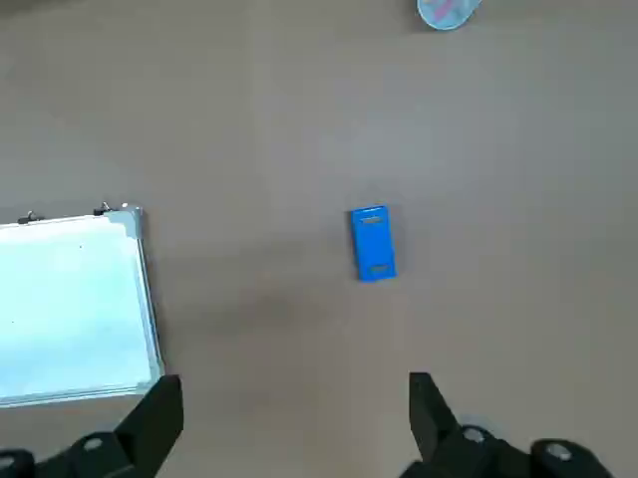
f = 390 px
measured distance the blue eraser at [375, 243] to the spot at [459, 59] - 29.8cm
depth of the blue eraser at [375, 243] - 56.7cm
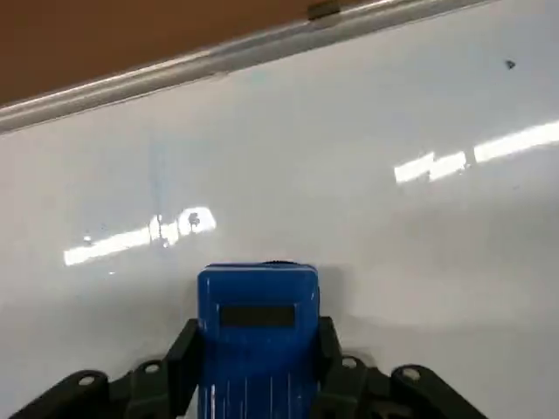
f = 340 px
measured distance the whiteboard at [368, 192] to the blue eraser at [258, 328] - 8.3cm
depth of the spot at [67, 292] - 19.3cm
